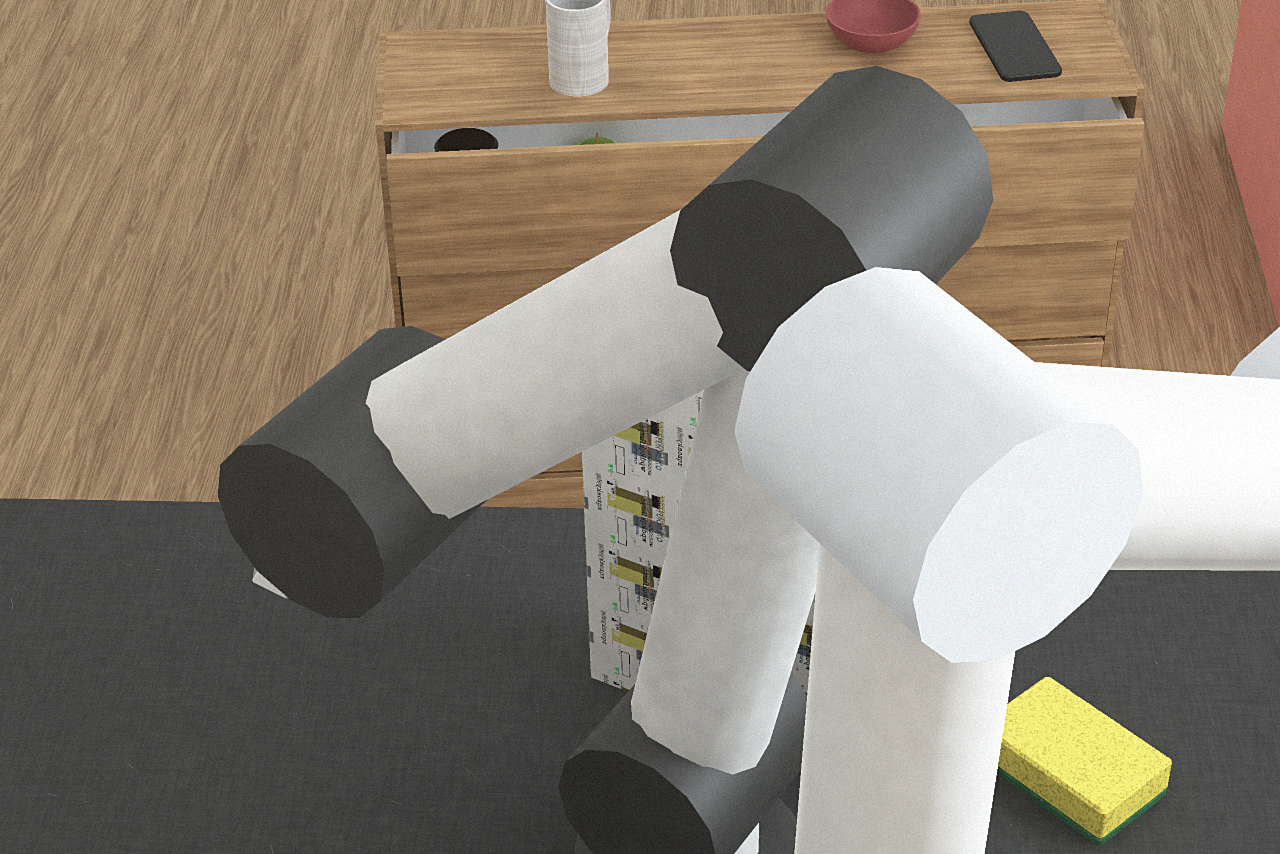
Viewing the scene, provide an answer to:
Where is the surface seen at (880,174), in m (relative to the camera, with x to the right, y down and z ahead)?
(0.107, -0.112, 1.045)

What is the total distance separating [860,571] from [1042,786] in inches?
25.32

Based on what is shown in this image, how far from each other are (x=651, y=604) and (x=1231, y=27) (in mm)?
2956

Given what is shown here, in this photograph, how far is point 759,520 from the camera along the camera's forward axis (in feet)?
3.86

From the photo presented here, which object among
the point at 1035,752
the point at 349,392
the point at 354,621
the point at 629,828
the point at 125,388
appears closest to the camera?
the point at 349,392

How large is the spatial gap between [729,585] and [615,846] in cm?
22.9

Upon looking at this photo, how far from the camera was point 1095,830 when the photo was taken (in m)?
1.46

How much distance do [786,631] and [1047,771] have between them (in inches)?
12.04

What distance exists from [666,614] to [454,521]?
13.2 centimetres

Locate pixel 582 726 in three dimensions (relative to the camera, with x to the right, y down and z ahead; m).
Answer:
(-0.038, 0.198, 1.554)

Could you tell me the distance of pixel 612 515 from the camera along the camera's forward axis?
1486 millimetres

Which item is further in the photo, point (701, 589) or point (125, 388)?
point (125, 388)

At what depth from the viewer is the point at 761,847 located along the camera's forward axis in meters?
1.42

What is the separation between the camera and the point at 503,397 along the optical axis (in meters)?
1.14

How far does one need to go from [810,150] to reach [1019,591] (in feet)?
0.84

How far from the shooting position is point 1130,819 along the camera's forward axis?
1476mm

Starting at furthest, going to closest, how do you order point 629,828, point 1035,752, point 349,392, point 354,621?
point 354,621 → point 1035,752 → point 629,828 → point 349,392

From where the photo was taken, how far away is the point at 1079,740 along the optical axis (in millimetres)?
1493

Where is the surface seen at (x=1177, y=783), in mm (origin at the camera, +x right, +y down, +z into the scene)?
(345, 229, 1505)

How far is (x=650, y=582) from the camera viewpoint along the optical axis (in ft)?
4.93

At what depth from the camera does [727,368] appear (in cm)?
111.3

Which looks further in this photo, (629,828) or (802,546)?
(629,828)
